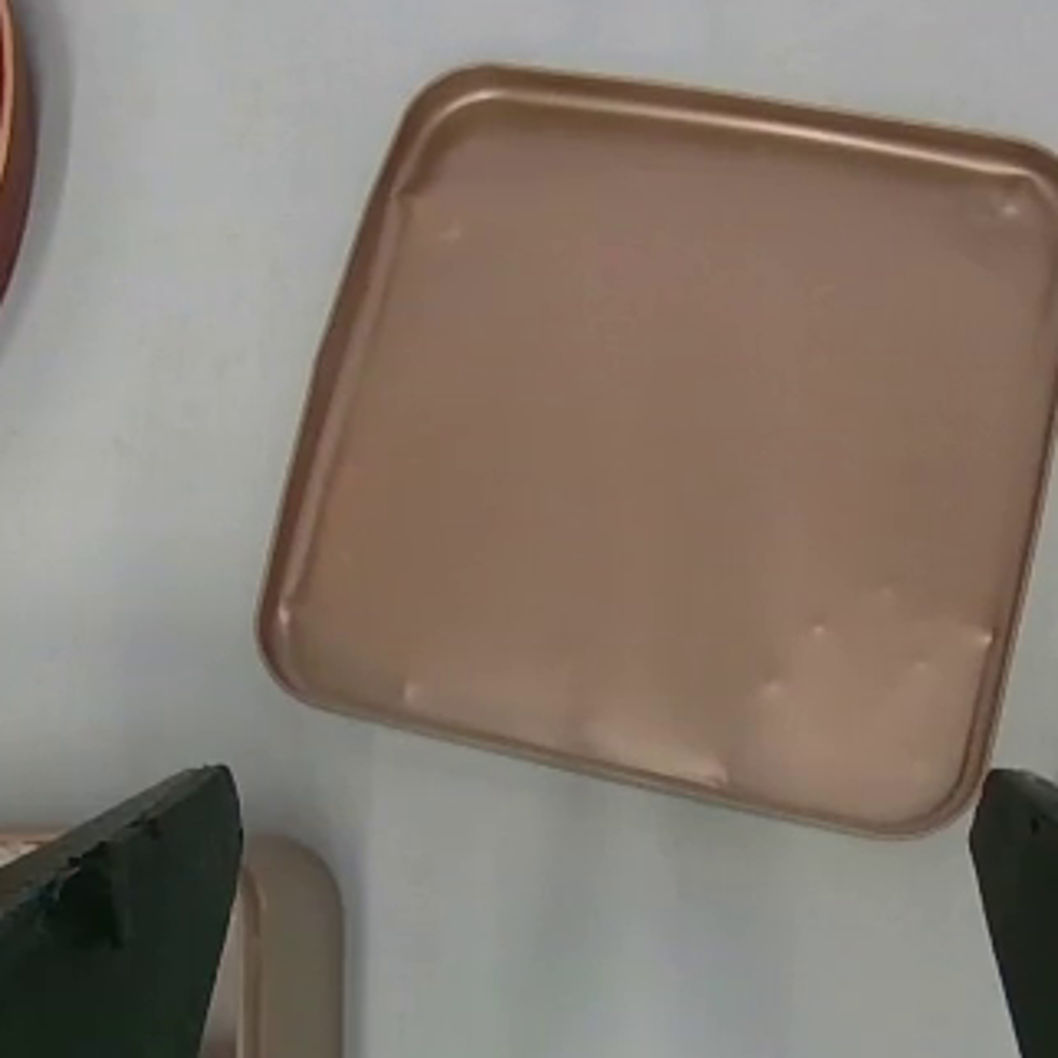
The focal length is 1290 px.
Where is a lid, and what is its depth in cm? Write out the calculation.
Location: (681, 445)
Edge pixels: (320, 358), (1040, 509)
Span in pixels = √((1040 - 320)² + (509 - 358)²) = 736 px
Actual span ≈ 19.3 cm
Depth = focal length · actual span / span in pixels = 1290 · 19.3 / 736 = 33.8 cm
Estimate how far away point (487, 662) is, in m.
0.326
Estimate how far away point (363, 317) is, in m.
0.349
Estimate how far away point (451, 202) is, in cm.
35.4
